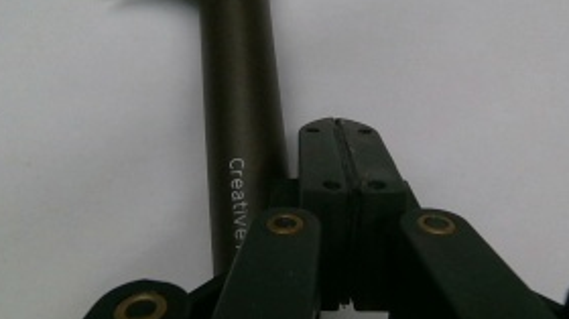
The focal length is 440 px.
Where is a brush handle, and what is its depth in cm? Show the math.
Position in the image: (246, 147)
Edges: (205, 126), (282, 122)
Apparent span = sqrt((282 - 205)**2 + (126 - 122)**2) = 77 px
Actual span ~ 1.6 cm
Distance = focal length * actual span / apparent span = 440 * 1.6 / 77 = 9.1 cm
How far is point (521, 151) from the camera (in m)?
0.117
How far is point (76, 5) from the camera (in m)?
0.124
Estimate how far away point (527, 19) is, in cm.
12.9
